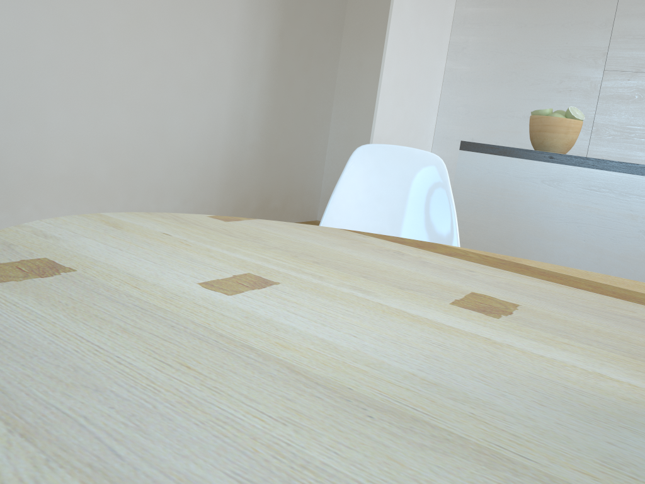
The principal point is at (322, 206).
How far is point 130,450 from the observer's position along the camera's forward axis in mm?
309

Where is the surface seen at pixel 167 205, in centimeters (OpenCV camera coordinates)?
(-111, -1, 401)

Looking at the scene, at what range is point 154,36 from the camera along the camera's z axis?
12.0 feet

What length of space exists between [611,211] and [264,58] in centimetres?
319

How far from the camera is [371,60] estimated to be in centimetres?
527

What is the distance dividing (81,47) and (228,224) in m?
2.74

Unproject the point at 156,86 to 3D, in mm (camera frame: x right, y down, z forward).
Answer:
(-1111, -804, 3731)

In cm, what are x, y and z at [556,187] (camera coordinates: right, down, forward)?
(90, -7, 215)

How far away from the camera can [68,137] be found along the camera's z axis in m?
3.28

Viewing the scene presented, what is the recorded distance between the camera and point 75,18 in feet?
10.4

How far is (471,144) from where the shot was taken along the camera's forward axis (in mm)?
2330

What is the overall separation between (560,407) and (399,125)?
3.45m

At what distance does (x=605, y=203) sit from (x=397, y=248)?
4.63ft

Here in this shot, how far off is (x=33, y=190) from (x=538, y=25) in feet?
11.2

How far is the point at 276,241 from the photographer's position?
90 cm

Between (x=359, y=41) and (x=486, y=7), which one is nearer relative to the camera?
(x=486, y=7)

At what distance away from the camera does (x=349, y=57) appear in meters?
5.41

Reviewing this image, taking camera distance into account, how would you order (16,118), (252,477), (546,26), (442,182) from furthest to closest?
(546,26) > (16,118) > (442,182) > (252,477)

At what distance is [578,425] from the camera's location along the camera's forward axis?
1.35ft

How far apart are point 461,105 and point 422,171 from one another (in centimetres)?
282

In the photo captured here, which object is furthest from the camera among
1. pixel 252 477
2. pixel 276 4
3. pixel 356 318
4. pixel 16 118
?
pixel 276 4

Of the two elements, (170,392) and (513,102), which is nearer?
(170,392)
